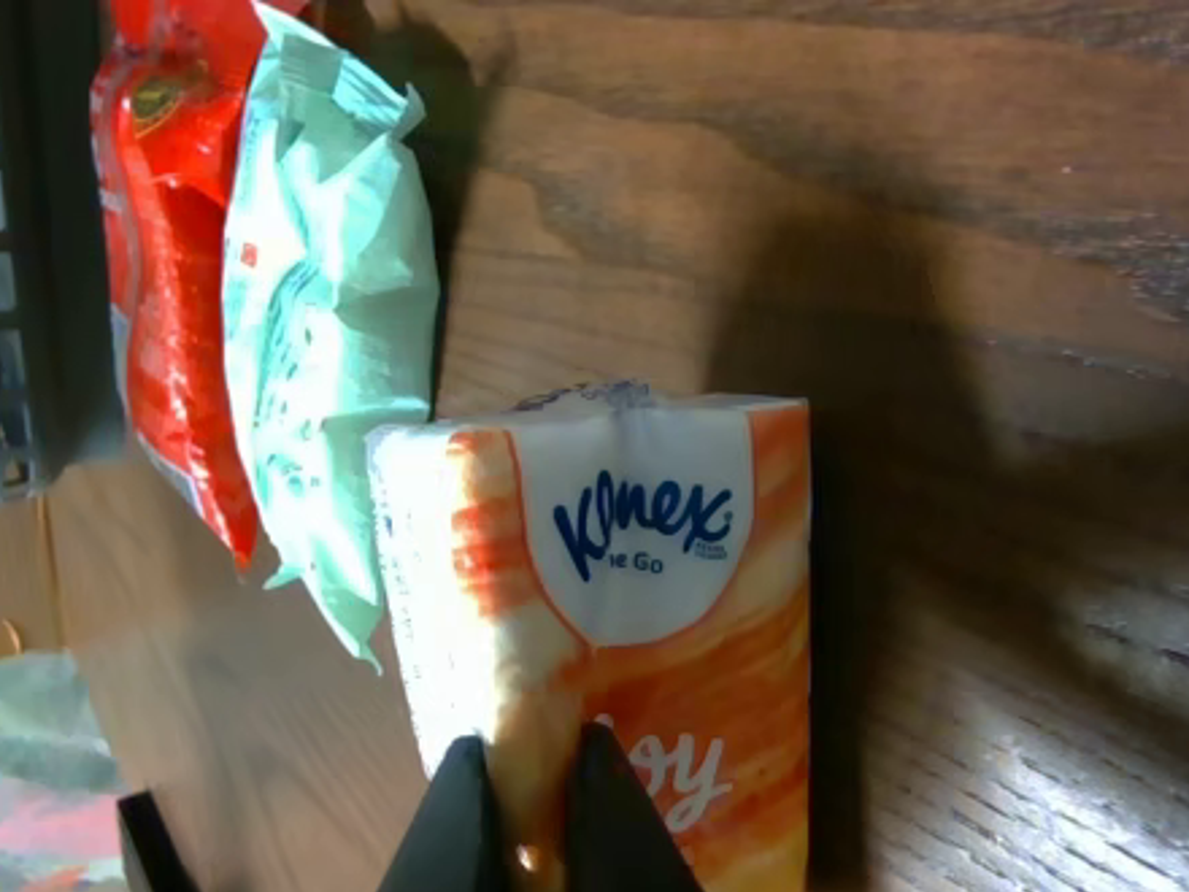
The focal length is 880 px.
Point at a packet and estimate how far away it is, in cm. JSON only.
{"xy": [595, 514], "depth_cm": 8.7}
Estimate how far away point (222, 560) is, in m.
0.34
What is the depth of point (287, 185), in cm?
17.2
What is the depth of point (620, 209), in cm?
13.2
